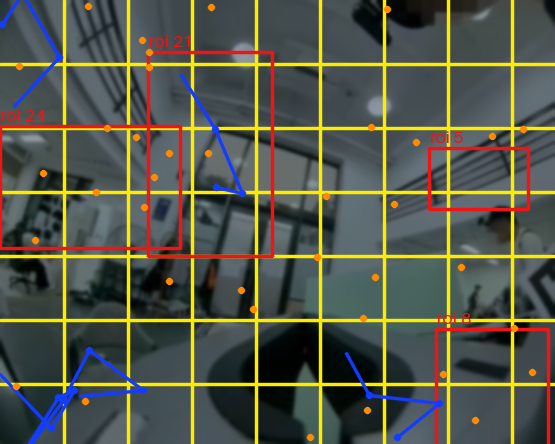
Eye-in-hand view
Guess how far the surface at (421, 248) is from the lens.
12.9 feet

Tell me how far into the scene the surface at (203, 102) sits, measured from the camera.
11.4 feet

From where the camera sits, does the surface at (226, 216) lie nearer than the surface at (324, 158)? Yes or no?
yes

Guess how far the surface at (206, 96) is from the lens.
10.9 feet

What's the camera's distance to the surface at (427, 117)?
8.9 feet

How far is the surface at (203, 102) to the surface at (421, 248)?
23.0 feet

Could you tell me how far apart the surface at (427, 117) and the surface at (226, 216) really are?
16.9 feet

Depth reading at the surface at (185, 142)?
11.4 feet

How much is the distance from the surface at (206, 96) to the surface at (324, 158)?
10.9 feet

